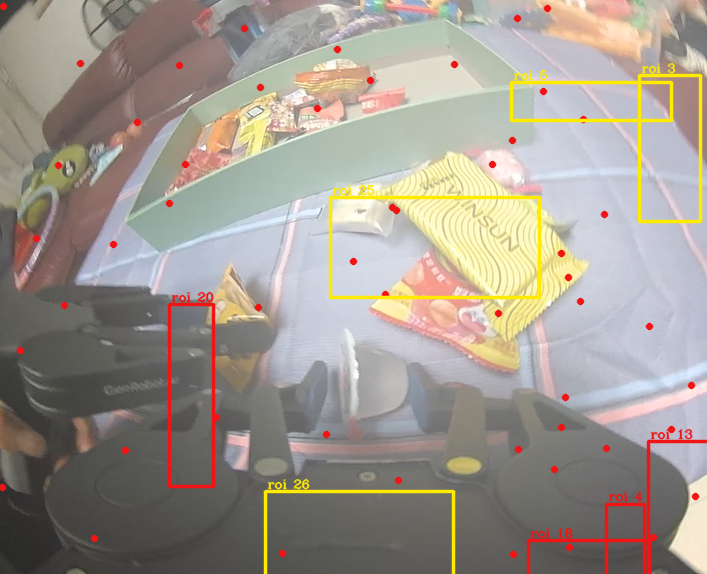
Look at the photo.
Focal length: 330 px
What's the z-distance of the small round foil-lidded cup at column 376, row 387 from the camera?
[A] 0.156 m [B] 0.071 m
A
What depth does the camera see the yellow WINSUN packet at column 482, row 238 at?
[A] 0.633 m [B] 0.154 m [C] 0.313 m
B
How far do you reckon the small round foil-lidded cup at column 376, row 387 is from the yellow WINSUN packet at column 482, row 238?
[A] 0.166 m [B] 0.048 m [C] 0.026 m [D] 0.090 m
D
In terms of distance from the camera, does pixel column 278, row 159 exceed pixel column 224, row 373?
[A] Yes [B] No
A
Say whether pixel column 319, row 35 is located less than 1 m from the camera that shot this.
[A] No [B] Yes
B
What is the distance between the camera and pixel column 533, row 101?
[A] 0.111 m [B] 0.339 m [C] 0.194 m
C
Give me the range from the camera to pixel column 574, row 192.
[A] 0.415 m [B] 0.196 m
B
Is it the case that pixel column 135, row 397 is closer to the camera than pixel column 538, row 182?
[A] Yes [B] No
A
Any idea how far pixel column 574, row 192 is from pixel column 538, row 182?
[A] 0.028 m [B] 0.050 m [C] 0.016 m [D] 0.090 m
A
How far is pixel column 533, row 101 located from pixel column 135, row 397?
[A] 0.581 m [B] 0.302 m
B
